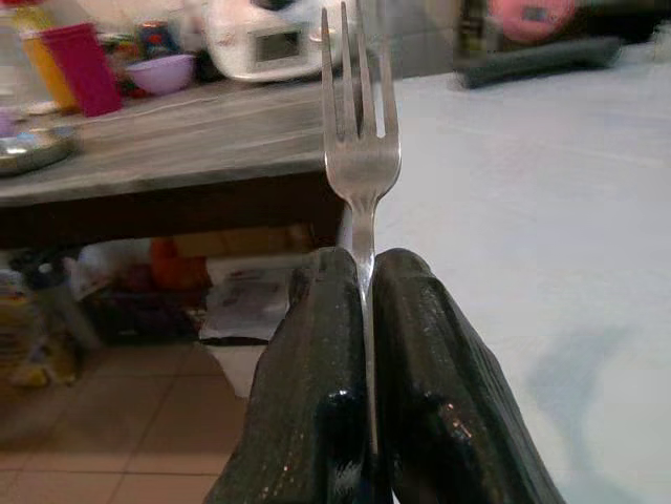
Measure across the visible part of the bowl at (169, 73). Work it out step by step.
Physical size ≈ 12.6 cm
Edges: (134, 81), (193, 69)
Size in pixels = √((193 − 134)² + (81 − 69)²) = 60 px
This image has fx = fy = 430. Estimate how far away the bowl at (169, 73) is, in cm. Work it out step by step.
Depth = focal length × physical size / size in pixels = 430 × 12.6 / 60 = 90.3 cm
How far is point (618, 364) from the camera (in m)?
0.159
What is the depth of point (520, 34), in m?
0.578
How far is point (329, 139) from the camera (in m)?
0.126
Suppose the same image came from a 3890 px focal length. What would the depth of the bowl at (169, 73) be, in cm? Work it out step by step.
Depth = focal length × physical size / size in pixels = 3890 × 12.6 / 60 = 816.9 cm
